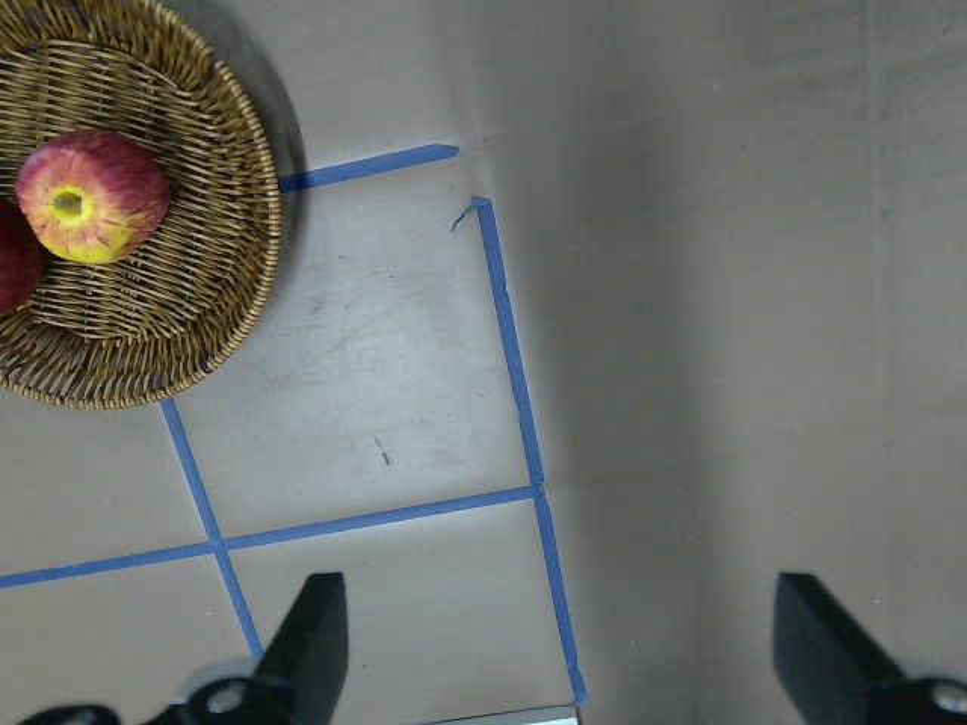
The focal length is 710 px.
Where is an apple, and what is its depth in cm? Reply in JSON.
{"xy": [92, 192], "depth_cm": 36.6}
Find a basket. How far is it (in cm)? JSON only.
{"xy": [123, 333], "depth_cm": 44.6}
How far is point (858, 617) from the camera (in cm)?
51.4
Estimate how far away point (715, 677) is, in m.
0.538
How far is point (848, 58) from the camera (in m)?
0.400
